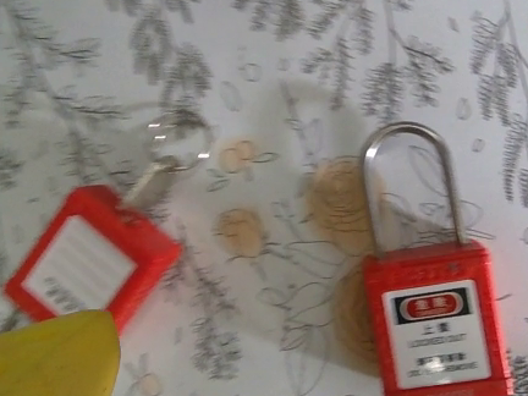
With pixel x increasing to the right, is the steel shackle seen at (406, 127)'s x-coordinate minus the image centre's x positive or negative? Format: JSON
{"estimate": "positive"}
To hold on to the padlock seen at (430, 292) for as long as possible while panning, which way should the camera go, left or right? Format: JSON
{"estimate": "right"}
